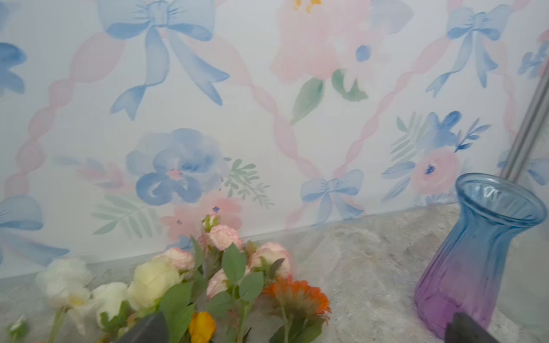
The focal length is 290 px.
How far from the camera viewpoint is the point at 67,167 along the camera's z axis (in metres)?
0.477

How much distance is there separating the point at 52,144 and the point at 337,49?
1.488ft

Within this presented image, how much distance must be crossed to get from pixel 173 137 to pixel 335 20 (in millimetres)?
317

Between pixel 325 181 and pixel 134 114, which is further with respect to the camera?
pixel 325 181

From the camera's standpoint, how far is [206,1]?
41.2 cm

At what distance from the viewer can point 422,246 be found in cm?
57.4

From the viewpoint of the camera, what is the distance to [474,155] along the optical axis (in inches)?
26.55

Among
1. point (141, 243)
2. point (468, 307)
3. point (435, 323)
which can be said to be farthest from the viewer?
point (141, 243)

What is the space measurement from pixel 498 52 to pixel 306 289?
1.922ft

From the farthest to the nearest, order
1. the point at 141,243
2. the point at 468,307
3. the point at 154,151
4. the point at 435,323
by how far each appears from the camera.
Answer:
the point at 141,243
the point at 154,151
the point at 435,323
the point at 468,307

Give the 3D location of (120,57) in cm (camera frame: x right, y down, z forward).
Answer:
(-20.8, -14.8, 42.4)

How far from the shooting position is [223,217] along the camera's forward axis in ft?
1.921

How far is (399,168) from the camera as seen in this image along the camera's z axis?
0.638 metres

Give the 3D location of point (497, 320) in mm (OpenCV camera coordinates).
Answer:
(361, 224, 442)

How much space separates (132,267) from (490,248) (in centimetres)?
55.1

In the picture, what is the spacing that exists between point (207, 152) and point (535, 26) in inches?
27.61

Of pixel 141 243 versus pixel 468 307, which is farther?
pixel 141 243

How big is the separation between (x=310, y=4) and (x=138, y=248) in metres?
0.496

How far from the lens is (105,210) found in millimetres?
523

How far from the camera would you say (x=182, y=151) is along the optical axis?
1.663 ft

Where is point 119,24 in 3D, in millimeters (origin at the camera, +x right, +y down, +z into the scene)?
(-202, -183, 406)

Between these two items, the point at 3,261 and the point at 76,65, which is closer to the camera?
the point at 76,65

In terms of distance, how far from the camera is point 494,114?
628 mm
